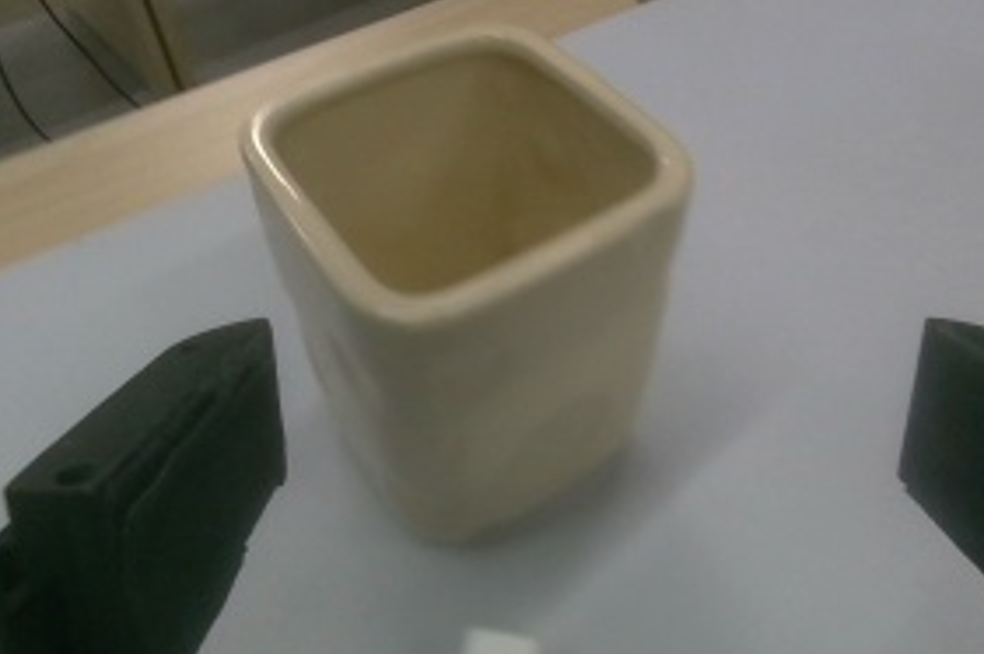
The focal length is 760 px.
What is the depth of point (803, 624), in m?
0.20
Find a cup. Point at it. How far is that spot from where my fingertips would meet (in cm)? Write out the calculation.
Where the fingertips would meet: pixel (580, 358), depth: about 11.4 cm
Cup: pixel (470, 187), depth: about 22.1 cm
Ahead = object depth - fingertip depth = 22.1 - 11.4 = 10.7 cm
Right of the fingertips: about -2.3 cm
Down from the fingertips: about -4.3 cm
Distance = sqrt(ahead^2 + right^2 + down^2) = sqrt(10.7^2 + (-2.3)^2 + (-4.3)^2) = 11.8 cm
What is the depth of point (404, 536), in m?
0.22
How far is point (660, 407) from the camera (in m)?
0.25
